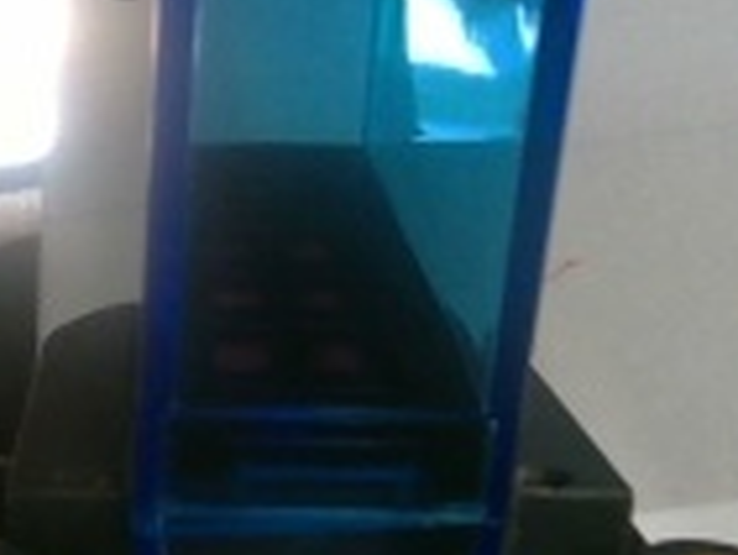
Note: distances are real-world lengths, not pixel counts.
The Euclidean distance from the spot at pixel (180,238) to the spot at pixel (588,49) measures 0.26 m.
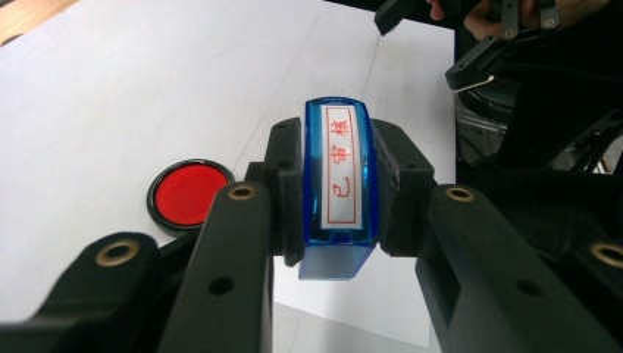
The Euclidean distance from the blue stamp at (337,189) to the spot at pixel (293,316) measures 0.16 m.
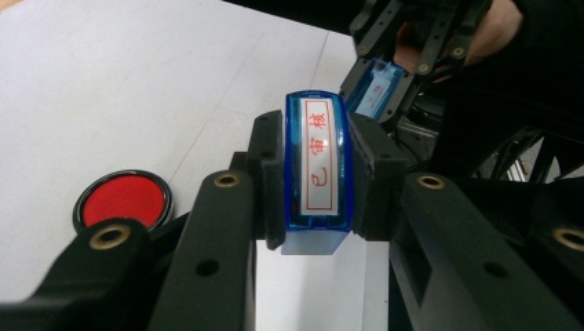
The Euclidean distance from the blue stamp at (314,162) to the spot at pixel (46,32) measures 0.44 m.
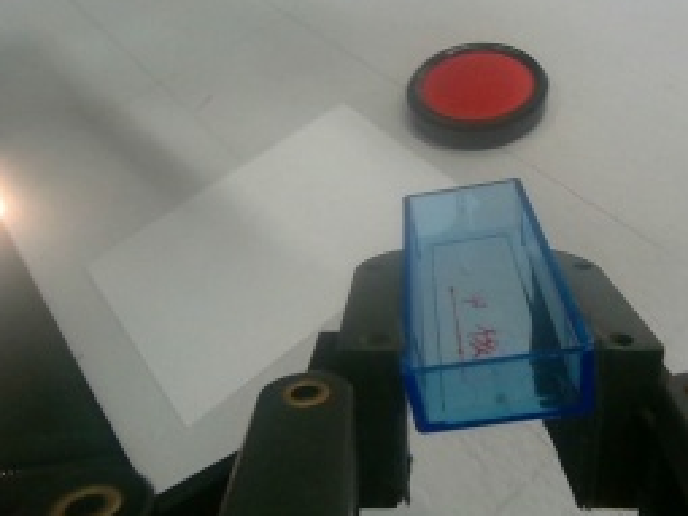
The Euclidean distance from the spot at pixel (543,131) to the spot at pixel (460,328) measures 0.22 m.
